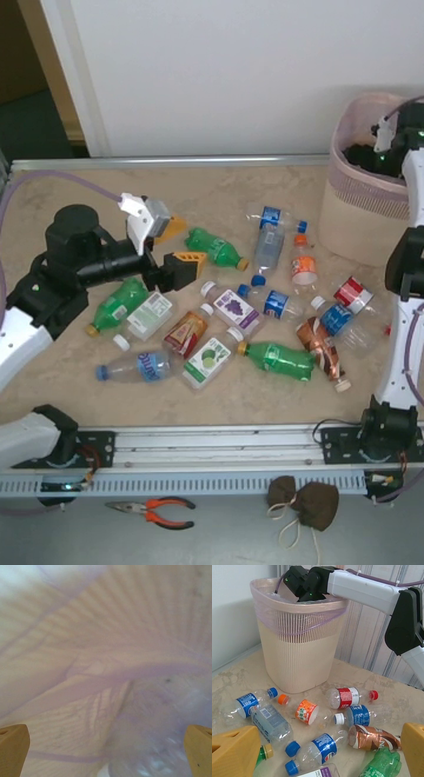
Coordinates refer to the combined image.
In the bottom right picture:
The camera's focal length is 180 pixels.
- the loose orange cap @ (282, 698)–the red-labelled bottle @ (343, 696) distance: 17.5 centimeters
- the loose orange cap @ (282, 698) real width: 3.1 centimeters
